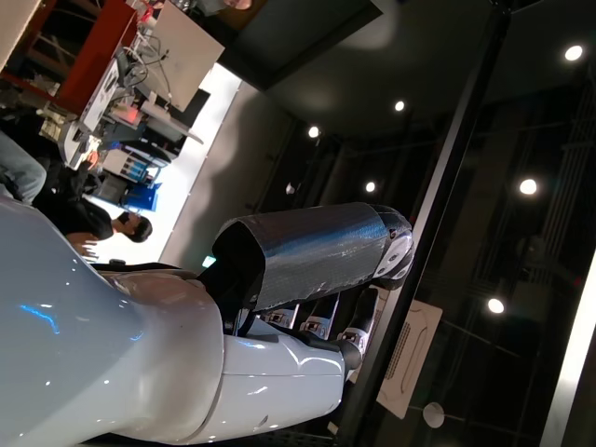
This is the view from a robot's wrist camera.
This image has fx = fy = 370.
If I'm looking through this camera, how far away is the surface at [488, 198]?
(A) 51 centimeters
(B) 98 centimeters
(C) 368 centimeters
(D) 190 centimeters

C

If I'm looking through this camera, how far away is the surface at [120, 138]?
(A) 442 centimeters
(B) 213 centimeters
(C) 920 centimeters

B

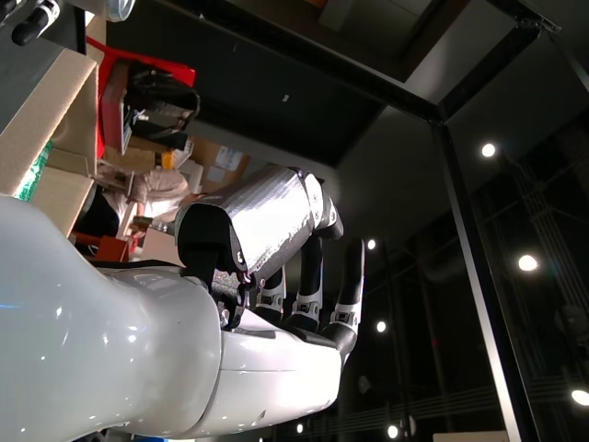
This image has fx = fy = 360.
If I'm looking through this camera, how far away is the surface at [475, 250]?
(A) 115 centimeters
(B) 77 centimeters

B

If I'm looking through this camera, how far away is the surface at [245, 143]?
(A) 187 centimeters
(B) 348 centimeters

B

